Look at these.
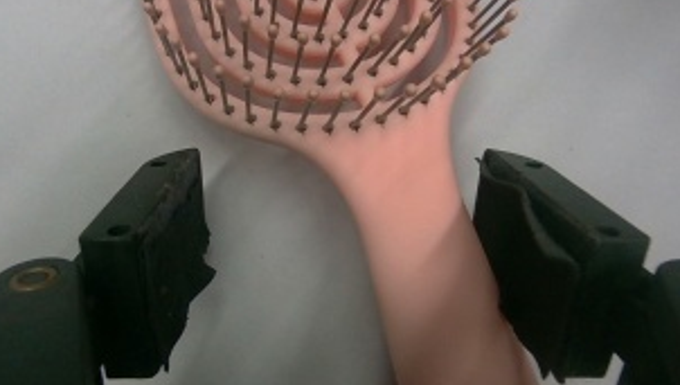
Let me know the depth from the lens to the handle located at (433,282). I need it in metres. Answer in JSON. {"value_m": 0.082}
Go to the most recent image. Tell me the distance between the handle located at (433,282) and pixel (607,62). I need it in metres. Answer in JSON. {"value_m": 0.083}
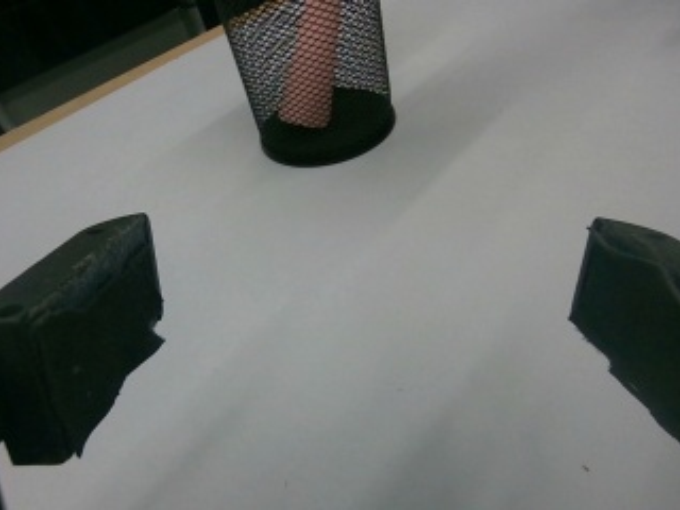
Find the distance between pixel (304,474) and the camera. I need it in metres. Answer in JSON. {"value_m": 0.136}
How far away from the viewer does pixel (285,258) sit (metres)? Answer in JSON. {"value_m": 0.207}
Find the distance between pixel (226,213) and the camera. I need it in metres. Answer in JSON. {"value_m": 0.240}
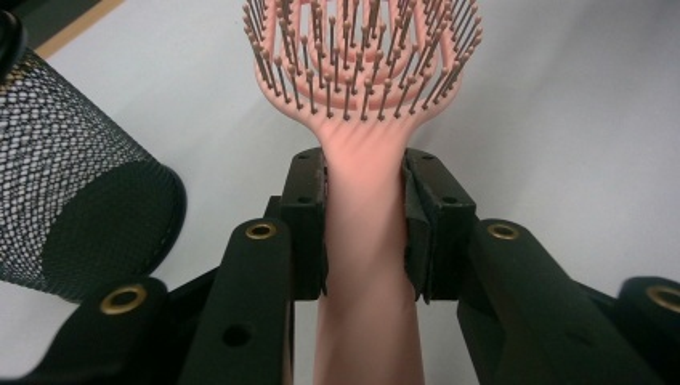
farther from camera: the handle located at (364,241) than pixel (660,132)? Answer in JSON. {"value": false}
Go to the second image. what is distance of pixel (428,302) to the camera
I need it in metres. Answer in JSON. {"value_m": 0.175}
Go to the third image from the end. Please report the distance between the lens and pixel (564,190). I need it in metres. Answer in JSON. {"value_m": 0.077}
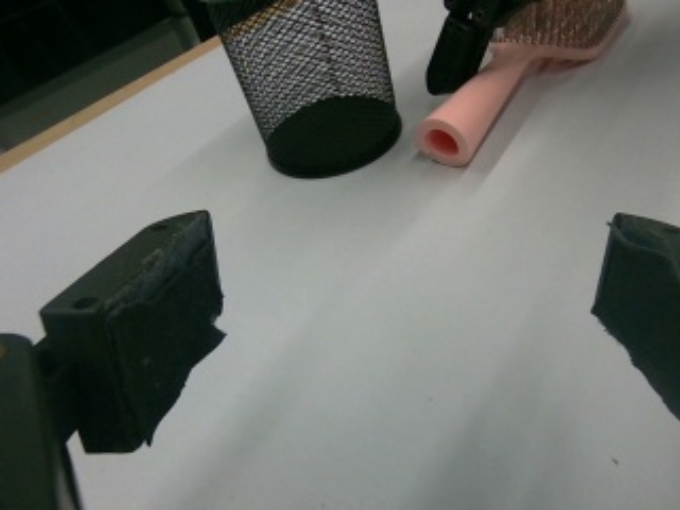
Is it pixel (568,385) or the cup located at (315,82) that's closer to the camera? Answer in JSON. {"value": "pixel (568,385)"}
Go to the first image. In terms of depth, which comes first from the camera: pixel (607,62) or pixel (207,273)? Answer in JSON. {"value": "pixel (207,273)"}
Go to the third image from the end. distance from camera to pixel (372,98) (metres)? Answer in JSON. {"value_m": 0.265}
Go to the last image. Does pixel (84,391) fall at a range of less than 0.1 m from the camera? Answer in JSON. {"value": true}
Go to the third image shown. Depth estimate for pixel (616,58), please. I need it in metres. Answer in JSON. {"value_m": 0.172}
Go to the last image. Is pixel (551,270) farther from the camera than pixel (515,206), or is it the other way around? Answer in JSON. {"value": "pixel (515,206)"}
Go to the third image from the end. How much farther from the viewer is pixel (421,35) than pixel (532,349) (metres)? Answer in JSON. {"value_m": 0.214}
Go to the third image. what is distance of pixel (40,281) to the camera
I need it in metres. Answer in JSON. {"value_m": 0.160}
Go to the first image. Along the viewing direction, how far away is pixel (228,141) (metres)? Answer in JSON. {"value_m": 0.109}
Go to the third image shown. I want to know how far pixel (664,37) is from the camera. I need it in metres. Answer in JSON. {"value_m": 0.172}
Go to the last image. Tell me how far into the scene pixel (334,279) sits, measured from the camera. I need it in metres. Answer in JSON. {"value_m": 0.199}
